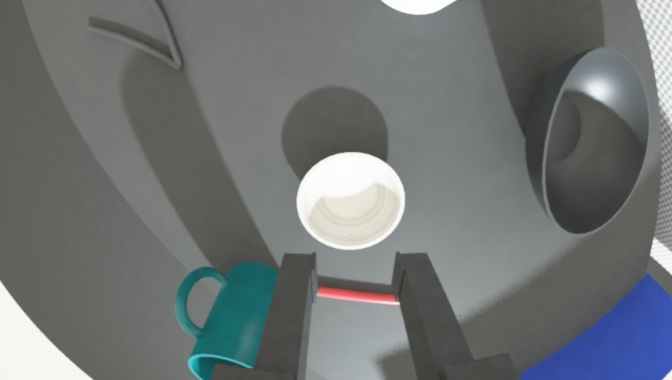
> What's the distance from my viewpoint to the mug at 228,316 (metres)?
~0.195 m
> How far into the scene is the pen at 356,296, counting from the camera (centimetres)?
~26.8 cm
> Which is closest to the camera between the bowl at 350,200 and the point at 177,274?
The bowl at 350,200
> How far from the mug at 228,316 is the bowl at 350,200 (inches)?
~5.5 in
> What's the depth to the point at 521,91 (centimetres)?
~19.2 cm
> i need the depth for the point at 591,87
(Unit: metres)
~0.169 m
